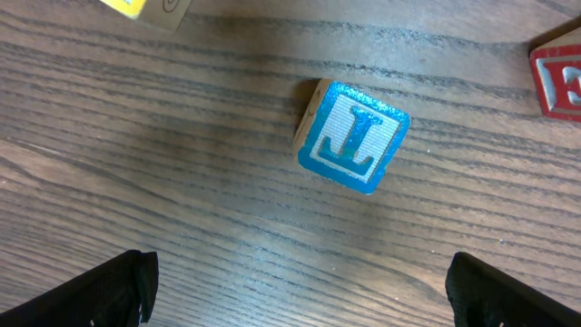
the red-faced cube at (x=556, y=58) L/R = right
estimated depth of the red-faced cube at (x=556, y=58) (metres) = 0.106
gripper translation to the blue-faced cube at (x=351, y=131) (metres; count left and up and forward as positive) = -0.020, 0.040, 0.019
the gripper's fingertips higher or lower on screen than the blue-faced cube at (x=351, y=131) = lower
